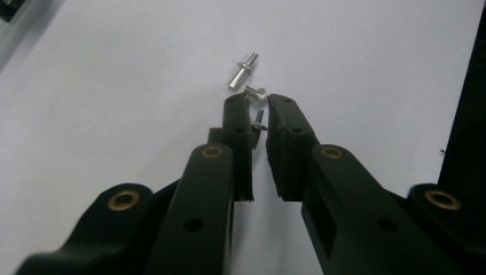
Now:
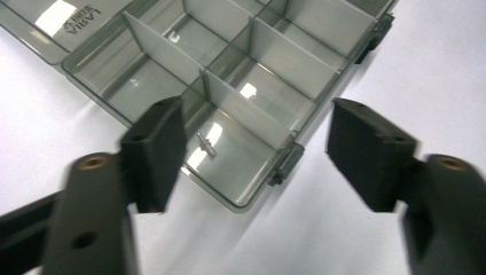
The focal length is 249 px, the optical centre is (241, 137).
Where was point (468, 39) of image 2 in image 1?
out of view
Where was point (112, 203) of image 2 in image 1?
on the gripper
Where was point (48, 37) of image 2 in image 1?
out of view
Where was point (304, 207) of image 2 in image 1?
[73, 47]
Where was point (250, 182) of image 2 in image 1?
out of view
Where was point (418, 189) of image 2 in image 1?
on the gripper
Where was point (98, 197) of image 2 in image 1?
on the gripper
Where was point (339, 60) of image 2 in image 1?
out of view
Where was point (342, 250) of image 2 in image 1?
[131, 88]
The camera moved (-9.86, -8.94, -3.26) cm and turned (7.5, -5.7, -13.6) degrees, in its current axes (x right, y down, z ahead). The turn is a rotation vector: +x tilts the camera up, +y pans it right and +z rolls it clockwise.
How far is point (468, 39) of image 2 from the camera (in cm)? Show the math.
In image 1: out of view, so can't triangulate
Depth ≈ 21.4 cm
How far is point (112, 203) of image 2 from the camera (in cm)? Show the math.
In image 1: it moves with the camera, so can't triangulate
Depth ≈ 5.8 cm
